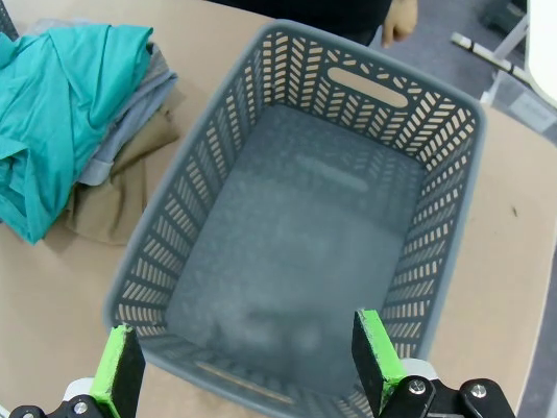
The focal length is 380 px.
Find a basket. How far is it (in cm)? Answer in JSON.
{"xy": [310, 203], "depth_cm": 40.7}
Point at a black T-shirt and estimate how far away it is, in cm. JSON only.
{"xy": [336, 3], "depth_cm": 49.9}
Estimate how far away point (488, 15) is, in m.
1.698
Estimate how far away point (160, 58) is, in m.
0.334
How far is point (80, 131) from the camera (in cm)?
28.1
